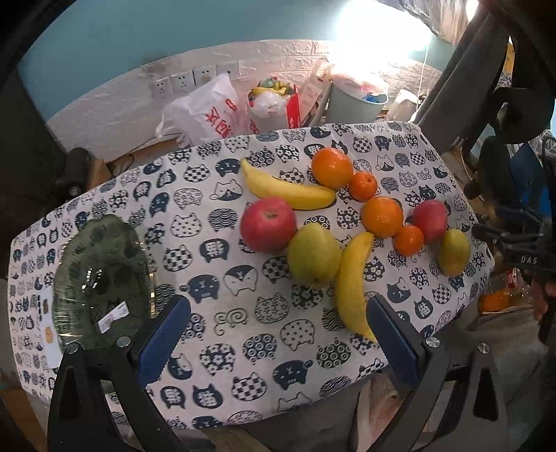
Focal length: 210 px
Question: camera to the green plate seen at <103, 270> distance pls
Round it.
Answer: 0.26 meters

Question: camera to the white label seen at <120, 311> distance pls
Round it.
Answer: 0.23 meters

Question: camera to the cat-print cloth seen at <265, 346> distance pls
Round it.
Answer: 0.23 meters

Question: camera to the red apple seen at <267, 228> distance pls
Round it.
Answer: 0.24 meters

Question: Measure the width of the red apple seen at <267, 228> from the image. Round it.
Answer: 0.07 meters

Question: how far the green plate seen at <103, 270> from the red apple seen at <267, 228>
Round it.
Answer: 0.28 meters

